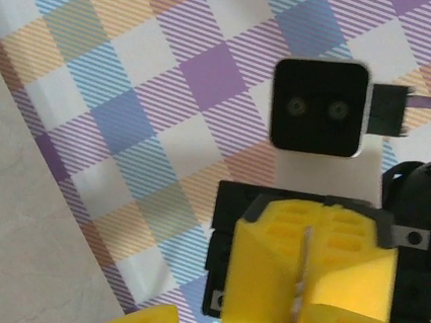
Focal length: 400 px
distance camera the spot at (419, 216)
[a] 6 inches
[b] 9 inches
[b]
Work out how far the spot at (195, 239) is from the camera's viewpoint.
[a] 45 inches
[b] 72 inches
[c] 28 inches
[c]
Depth of the spot at (373, 305) from the viewer? Report lengths in inches. A rough figure will do.
4 inches
Which has the lower depth value, the spot at (91, 258) or the spot at (58, 279)?
[a] the spot at (58, 279)
[b] the spot at (91, 258)
[a]
If I'm looking through this camera, how far away is the spot at (416, 233)?
[a] 32 inches
[b] 3 inches
[c] 15 inches
[d] 7 inches
[d]
Find the depth of the spot at (113, 91).
[a] 49 inches
[b] 27 inches
[b]
How far is the spot at (373, 305) located from the spot at (195, 239)?
[a] 24 inches
[b] 8 inches
[c] 14 inches
[d] 4 inches
[a]
